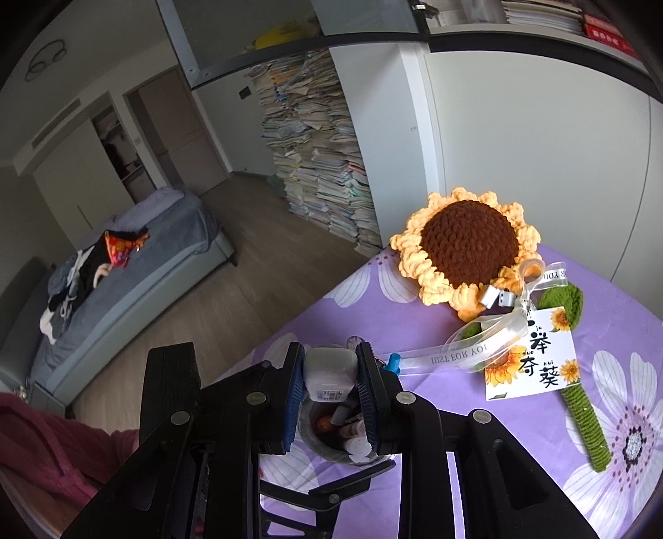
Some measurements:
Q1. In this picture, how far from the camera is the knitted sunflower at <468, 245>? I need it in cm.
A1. About 25.8 centimeters.

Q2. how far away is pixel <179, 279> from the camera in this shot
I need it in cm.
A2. I'd say 128.9 centimeters.

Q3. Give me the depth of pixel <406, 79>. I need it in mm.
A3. I'd estimate 416 millimeters.

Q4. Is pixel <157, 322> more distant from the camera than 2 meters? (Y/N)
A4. N

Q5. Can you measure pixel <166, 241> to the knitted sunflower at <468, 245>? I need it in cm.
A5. Somewhere around 138.2 centimeters.

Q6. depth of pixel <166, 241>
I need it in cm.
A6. 115.8 centimeters from the camera.

